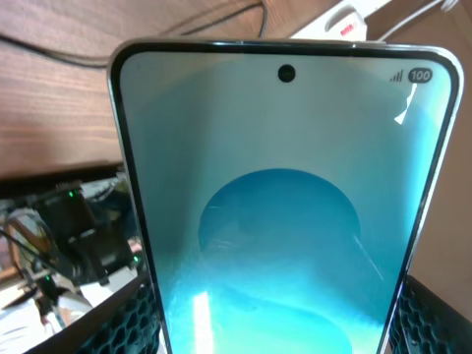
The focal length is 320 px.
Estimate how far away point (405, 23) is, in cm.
70.8
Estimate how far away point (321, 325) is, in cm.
9.8
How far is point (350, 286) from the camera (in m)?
0.091
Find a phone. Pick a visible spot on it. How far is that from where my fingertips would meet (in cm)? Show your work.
Where the fingertips would meet: pixel (272, 290), depth ~ 9.5 cm
Phone: pixel (285, 134), depth ~ 7.2 cm
Ahead = object depth - fingertip depth = 7.2 - 9.5 = -2.3 cm
Right of the fingertips ~ 0.3 cm
Down from the fingertips ~ -4.4 cm
Straight-line distance = sqrt(ahead**2 + right**2 + down**2) = sqrt((-2.3)**2 + 0.3**2 + (-4.4)**2) = 5.0 cm
